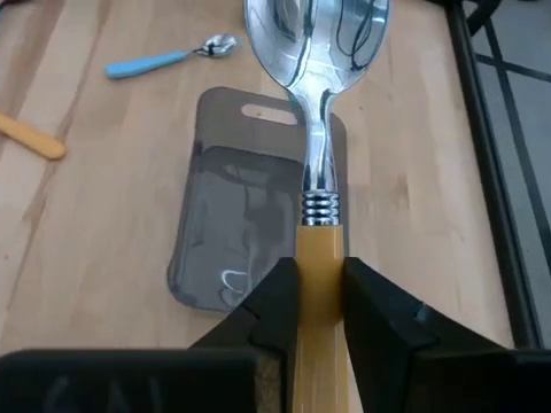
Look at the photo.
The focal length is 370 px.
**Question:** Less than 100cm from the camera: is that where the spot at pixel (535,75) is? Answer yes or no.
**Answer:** No.

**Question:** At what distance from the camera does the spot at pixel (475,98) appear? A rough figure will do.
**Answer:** About 51cm.

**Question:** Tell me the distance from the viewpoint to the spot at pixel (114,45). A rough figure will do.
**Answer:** About 42cm.

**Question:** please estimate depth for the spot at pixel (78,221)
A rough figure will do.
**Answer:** About 33cm.

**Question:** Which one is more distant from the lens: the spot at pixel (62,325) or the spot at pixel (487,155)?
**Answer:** The spot at pixel (487,155).

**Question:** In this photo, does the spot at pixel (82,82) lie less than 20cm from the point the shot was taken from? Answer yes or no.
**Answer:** No.

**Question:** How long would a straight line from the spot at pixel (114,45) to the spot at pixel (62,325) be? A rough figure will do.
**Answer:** About 30cm.

